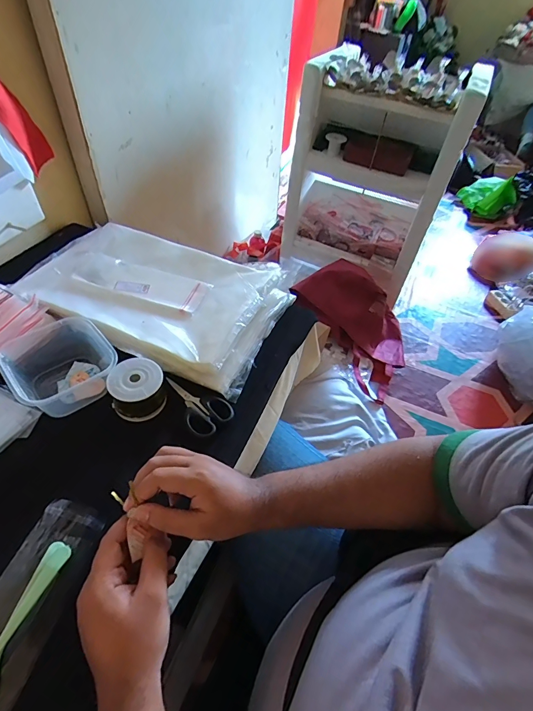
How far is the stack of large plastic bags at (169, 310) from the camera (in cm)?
61.0
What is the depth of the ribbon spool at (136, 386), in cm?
48.9
